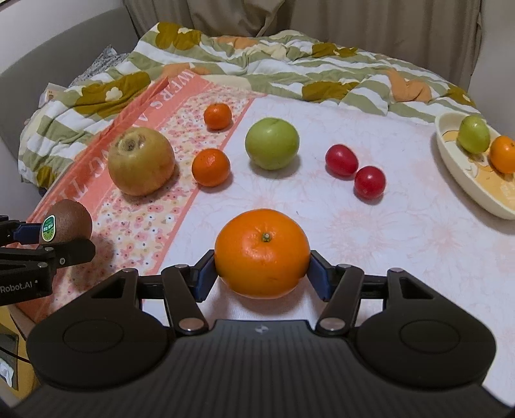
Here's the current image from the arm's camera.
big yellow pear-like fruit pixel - 140,163
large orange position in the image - 262,251
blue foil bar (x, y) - not in frame
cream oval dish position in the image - 467,189
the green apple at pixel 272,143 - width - 2.0 inches
